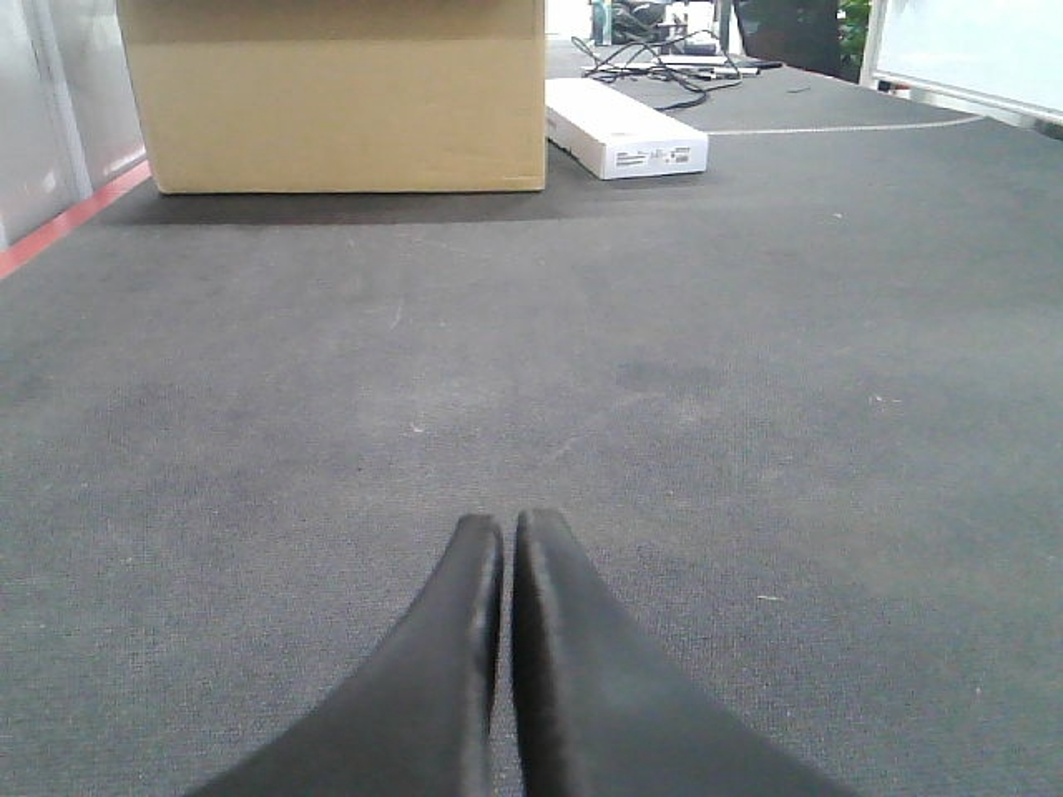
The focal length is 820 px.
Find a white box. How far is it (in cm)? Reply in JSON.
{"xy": [618, 145], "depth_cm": 88.4}
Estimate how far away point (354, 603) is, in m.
0.344
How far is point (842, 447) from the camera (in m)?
0.447
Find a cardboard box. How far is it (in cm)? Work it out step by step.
Position in the image: (263, 95)
Edge pixels: (137, 96), (543, 96)
Size in the image = 543 - 137 = 406 px
True size ≈ 39.2 cm
Distance = focal length · true size / size in the image = 820 · 39.2 / 406 = 79.2 cm
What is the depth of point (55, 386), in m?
0.531
